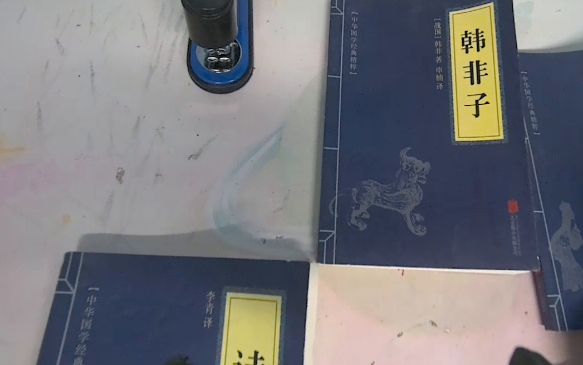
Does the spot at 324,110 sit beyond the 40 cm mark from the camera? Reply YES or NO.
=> NO.
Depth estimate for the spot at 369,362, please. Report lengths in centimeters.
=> 21.4 cm.
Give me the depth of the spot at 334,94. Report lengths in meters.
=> 0.242 m.
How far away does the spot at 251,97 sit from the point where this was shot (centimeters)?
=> 24.9 cm.
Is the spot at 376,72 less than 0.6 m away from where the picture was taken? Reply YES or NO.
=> YES.
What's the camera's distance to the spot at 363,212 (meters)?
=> 0.223 m.
